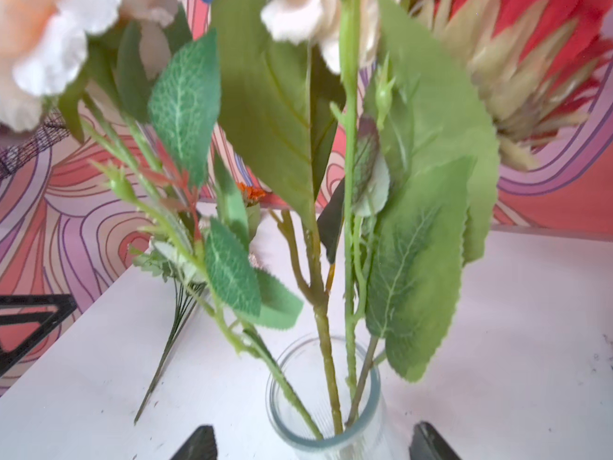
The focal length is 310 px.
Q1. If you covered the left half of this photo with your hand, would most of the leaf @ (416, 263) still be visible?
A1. yes

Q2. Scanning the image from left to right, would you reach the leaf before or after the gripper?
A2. after

